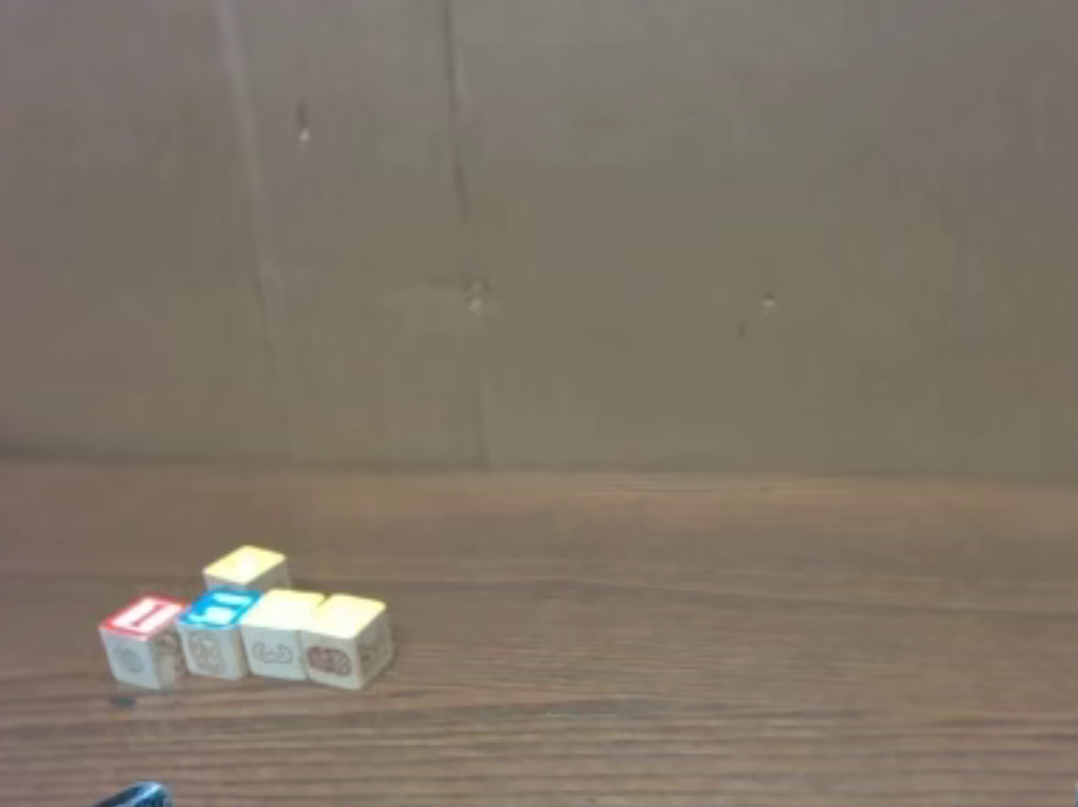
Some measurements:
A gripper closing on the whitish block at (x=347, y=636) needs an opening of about 3.9 cm.
